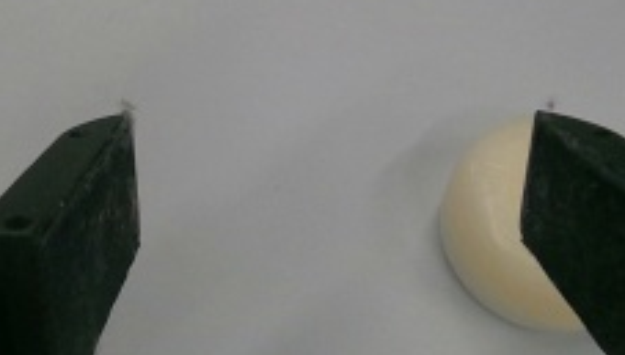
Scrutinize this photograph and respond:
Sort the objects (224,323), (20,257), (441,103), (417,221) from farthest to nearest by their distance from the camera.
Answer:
(441,103), (417,221), (224,323), (20,257)

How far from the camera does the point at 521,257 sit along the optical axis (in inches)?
6.97

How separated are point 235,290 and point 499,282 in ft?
0.263

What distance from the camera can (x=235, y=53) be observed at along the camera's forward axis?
0.804ft

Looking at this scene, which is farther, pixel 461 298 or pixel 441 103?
pixel 441 103

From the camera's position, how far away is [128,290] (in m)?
0.191

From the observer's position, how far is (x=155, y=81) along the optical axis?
9.21 inches

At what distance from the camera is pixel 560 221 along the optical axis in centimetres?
9.6

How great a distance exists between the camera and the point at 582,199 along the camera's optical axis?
0.090 m

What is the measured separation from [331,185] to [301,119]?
31 mm

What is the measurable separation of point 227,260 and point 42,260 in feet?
0.440

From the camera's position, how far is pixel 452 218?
18.9 cm

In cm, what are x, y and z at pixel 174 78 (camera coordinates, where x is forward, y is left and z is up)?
(23.5, 5.6, 4.0)

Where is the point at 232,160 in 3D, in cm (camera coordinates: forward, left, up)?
(21.8, 3.0, 0.6)

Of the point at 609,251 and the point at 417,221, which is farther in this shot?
the point at 417,221

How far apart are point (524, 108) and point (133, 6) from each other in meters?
0.170

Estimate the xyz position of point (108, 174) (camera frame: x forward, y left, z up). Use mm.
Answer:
(85, 29, 0)

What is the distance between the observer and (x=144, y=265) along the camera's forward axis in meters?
0.195

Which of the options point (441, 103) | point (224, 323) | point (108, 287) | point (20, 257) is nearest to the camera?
point (20, 257)

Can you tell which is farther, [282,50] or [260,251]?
[282,50]

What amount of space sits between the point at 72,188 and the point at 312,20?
199 millimetres

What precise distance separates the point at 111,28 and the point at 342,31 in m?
0.100

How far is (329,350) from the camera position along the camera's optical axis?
0.188m
